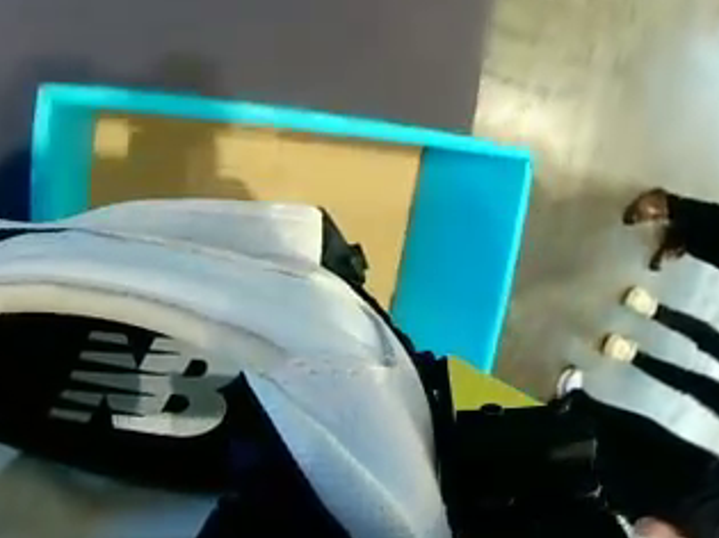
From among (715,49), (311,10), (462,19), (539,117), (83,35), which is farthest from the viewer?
(715,49)

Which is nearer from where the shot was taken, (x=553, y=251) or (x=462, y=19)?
(x=462, y=19)

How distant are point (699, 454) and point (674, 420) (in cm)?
163.8

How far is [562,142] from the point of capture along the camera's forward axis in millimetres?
1478

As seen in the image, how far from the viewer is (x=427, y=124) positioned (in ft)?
1.373

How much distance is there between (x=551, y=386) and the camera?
1866 millimetres

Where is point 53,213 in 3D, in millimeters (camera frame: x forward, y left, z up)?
(223, 168, 22)

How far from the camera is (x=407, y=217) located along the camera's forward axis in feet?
1.427

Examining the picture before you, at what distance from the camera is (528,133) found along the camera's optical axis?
4.637ft

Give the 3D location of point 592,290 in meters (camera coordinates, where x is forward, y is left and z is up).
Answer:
(1.776, -0.926, -0.114)

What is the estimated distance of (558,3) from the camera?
1.293 metres

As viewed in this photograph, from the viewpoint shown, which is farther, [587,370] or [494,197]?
[587,370]

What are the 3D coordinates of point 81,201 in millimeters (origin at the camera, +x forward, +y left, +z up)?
(302, 201, 39)

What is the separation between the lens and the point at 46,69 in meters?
0.288

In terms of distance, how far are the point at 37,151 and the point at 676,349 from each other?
2.844 m

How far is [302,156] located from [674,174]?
2.036 m

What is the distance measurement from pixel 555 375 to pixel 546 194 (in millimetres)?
798

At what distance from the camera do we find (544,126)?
142.6 centimetres

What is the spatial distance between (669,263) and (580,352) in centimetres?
66.4

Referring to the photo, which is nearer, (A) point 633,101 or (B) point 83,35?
(B) point 83,35

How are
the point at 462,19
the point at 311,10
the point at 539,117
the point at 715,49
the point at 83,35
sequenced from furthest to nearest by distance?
the point at 715,49
the point at 539,117
the point at 462,19
the point at 311,10
the point at 83,35

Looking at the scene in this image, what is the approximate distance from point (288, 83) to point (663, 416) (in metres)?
3.057

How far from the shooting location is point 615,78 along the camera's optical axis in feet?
4.867
